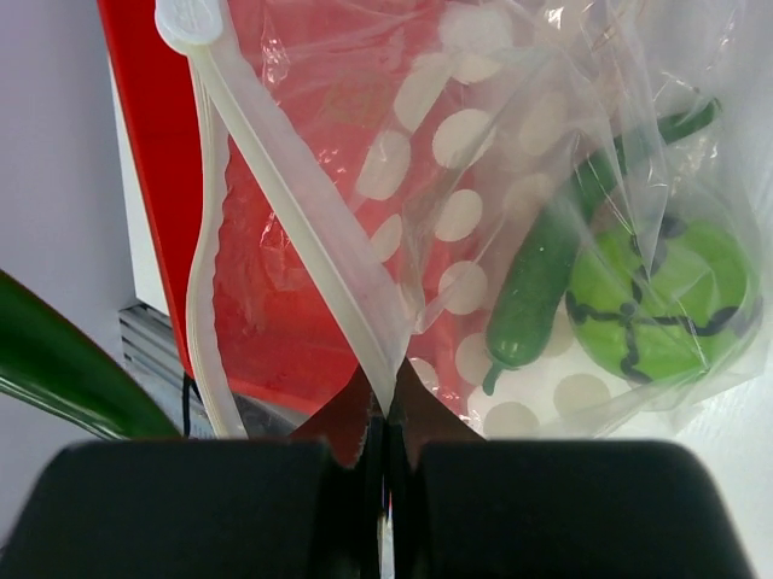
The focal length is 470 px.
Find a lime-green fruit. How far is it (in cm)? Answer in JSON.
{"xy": [674, 325], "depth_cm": 27.2}
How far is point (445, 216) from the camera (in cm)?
30.7
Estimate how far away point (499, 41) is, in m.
0.28
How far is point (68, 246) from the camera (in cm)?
57.6
